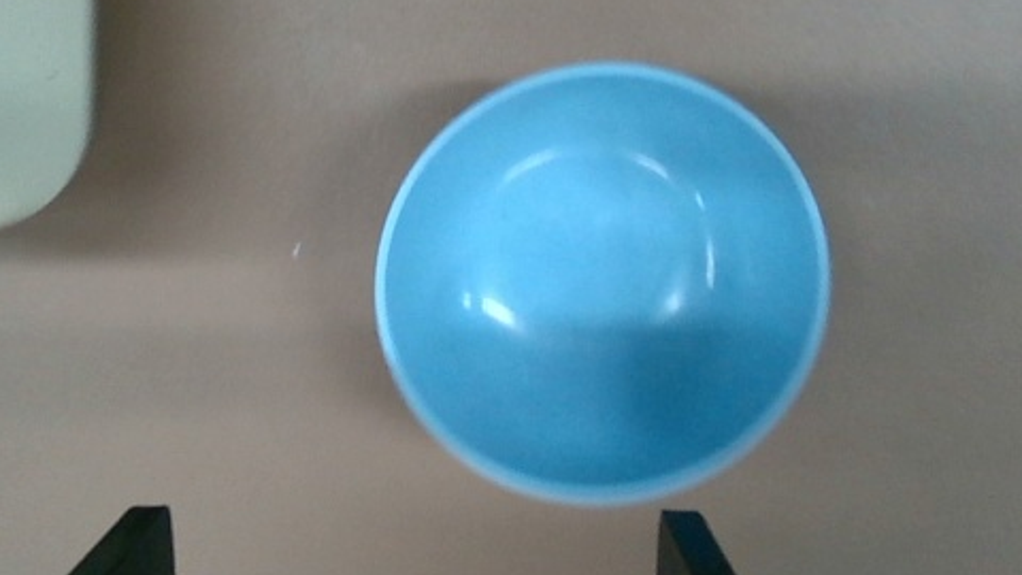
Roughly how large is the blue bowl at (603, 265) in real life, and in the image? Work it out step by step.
True size: about 13.1 cm
Edge pixels: (375, 283), (829, 283)
Size in pixels = 829 - 375 = 454 px
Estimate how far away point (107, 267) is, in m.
0.280
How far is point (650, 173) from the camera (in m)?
0.264
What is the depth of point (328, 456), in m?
0.288
